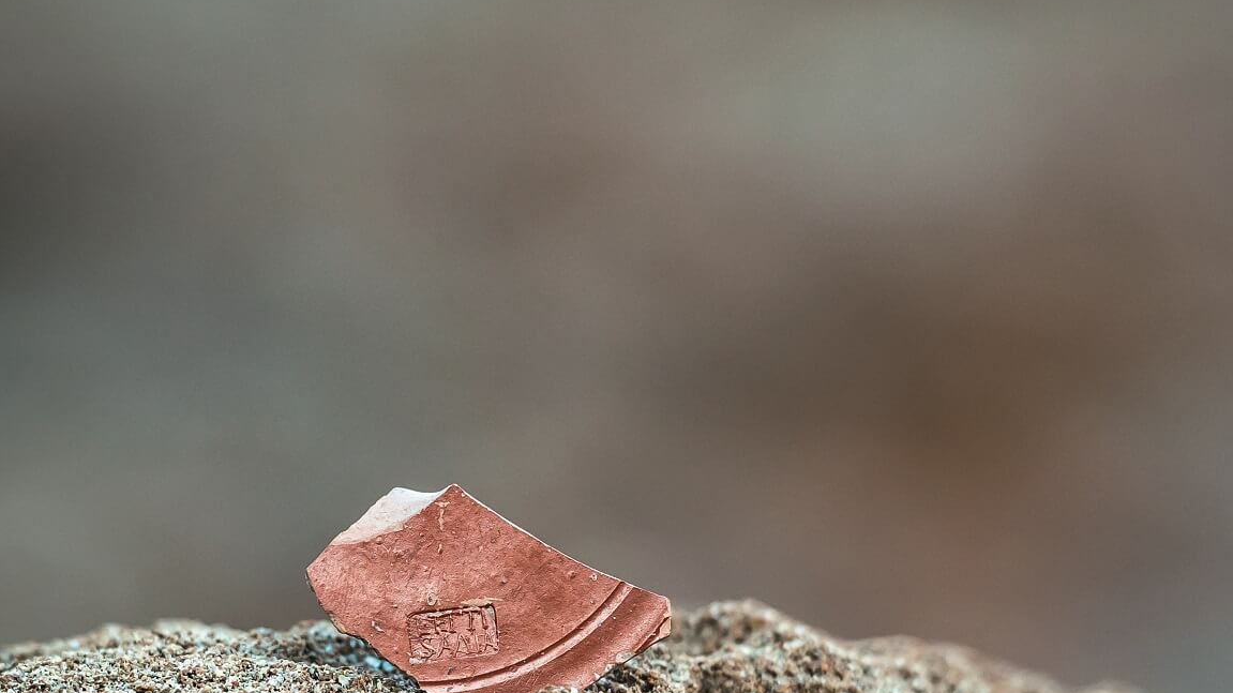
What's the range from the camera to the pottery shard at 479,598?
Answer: Approximately 30.6cm.
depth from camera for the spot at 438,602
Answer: Approximately 30.4cm.
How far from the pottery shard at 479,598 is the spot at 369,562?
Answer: Approximately 1.6cm.
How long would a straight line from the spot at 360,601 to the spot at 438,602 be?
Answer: Approximately 1.1cm.
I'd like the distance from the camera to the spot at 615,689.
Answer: Approximately 30.1cm.
